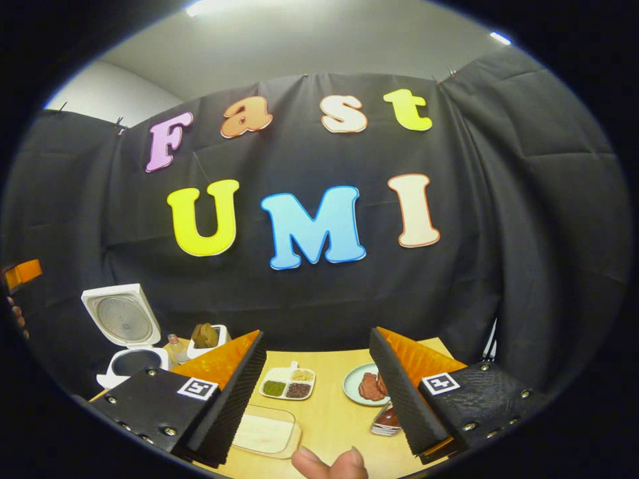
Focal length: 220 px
Prompt: From where this photo was taken, how far away is the surface at (428, 259)?
Response: 74.2 cm.

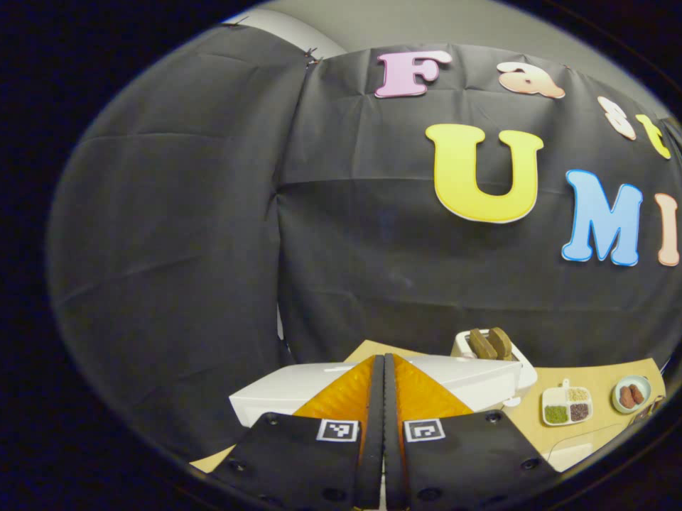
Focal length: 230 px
Prompt: From where this photo was taken, how far away is the surface at (457, 113)?
Response: 51.7 cm.

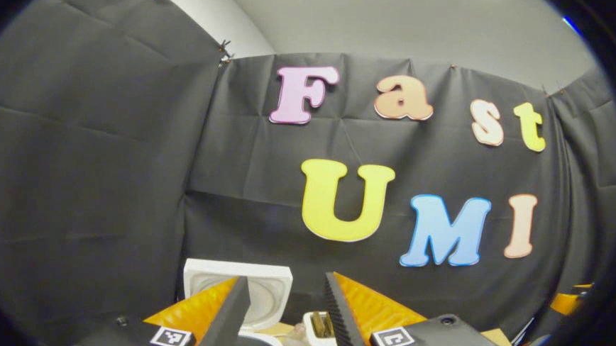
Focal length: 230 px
Prompt: From where this photo was taken, how far away is the surface at (364, 42)?
Response: 247.6 cm.

